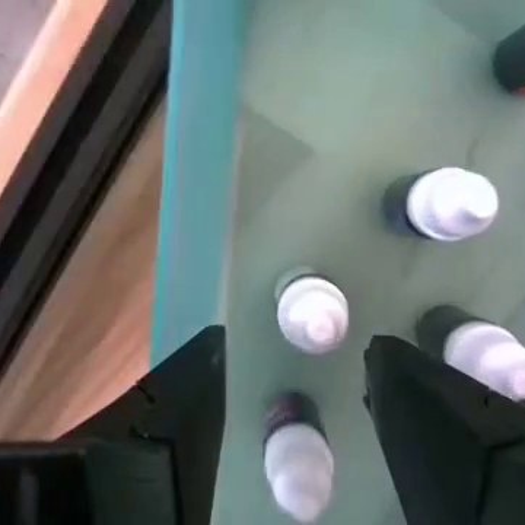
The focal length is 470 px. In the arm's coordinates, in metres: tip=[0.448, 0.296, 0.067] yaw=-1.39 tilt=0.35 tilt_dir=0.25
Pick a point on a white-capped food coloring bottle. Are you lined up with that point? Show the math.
White-capped food coloring bottle: pixel (298, 455)
Spot straight below the gripper: (302, 347)
Gap right in the picture ≈ -0.001 m
Gap up in the picture ≈ -0.027 m
Picture right, in the arm's axes = (cos(yaw), sin(yaw)) = (cos(-1.39), sin(-1.39)) = (0.180, -0.984)
Picture up, in the arm's axes = (-sin(yaw), cos(yaw)) = (0.984, 0.180)
Move = gap right * picture right + gap up * picture up = -0.001 * (0.180, -0.984) + (-0.027) * (0.984, 0.180) = (-0.027, -0.004) m
New position = tip + move = (0.448, 0.296) + (-0.027, -0.004) = (0.421, 0.292) m
Length of the move = sqrt((-0.027)^2 + (-0.004)^2) = 0.027 m
Lined up (within 0.02 m)? 0.027 >= 0.02, so no
